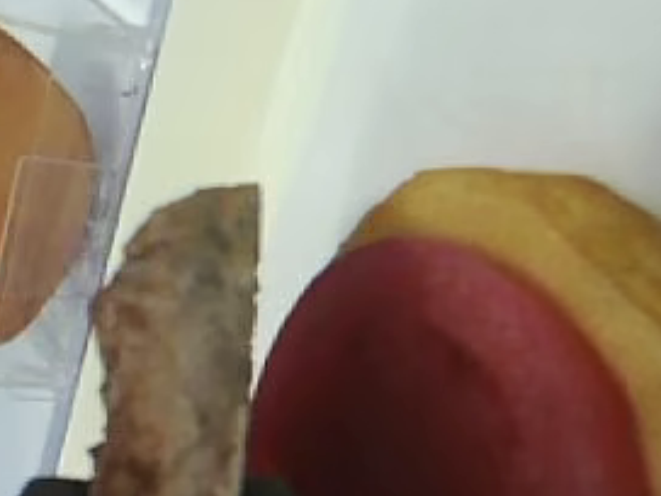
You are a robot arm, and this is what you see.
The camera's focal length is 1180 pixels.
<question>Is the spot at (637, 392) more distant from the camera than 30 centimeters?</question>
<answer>no</answer>
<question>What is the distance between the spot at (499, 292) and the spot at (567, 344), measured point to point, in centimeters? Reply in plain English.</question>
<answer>Straight-line distance, the spot at (499, 292) to the spot at (567, 344): 1.2 centimeters.</answer>
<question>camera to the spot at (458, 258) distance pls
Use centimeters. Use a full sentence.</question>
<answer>The spot at (458, 258) is at a depth of 15.4 centimeters.</answer>
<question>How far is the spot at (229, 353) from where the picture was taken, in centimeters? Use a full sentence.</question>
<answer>The distance between the lens and the spot at (229, 353) is 11.2 centimeters.</answer>
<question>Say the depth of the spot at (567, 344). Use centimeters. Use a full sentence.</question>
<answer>From the viewpoint of this photo, the spot at (567, 344) is 14.0 centimeters away.</answer>
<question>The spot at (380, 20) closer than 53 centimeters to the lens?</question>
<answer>yes</answer>
